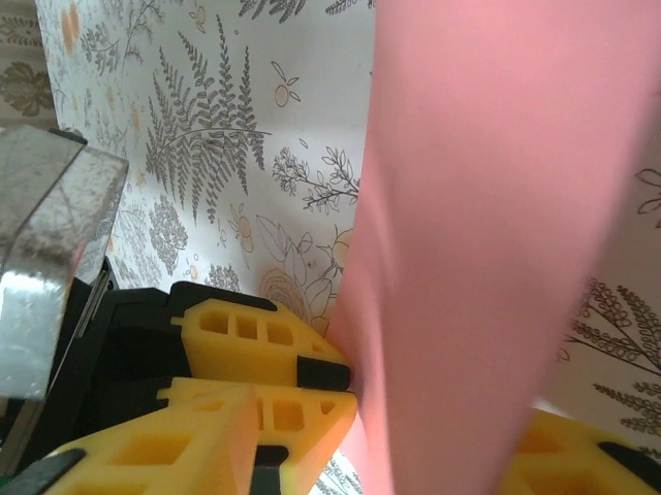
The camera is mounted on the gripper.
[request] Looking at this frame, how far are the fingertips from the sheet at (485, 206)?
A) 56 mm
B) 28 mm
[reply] A
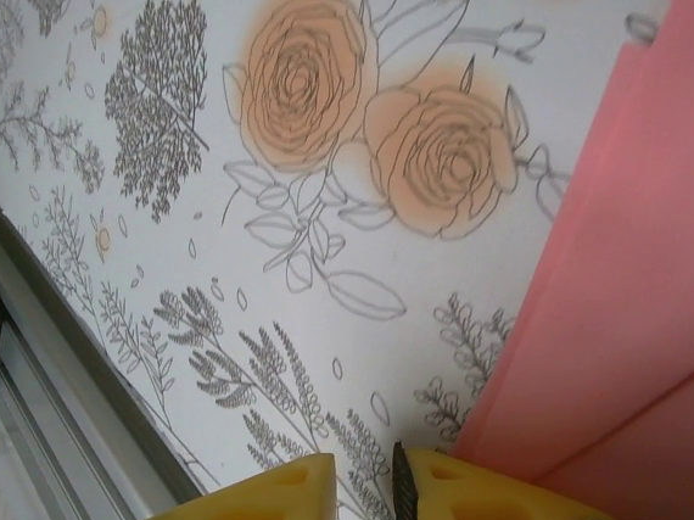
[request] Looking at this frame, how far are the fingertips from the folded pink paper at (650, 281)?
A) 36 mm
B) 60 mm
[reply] B
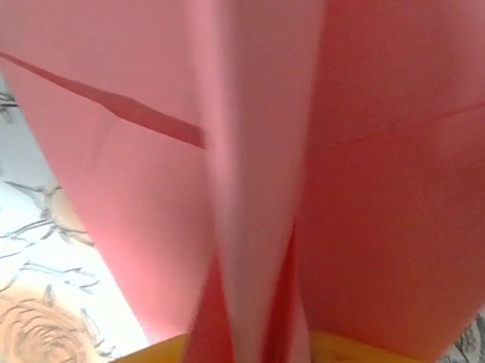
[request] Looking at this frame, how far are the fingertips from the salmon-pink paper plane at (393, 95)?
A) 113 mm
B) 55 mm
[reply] B
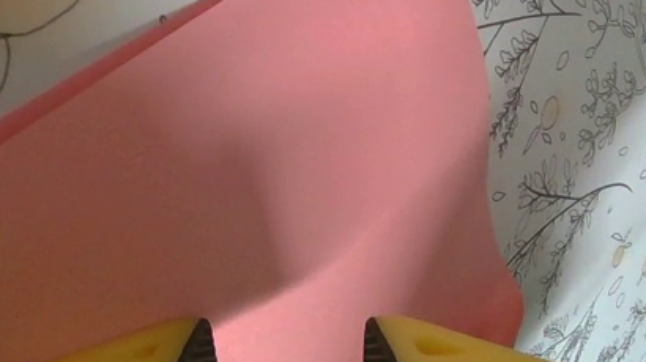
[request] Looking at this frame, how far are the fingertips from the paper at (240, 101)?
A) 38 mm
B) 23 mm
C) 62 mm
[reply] A
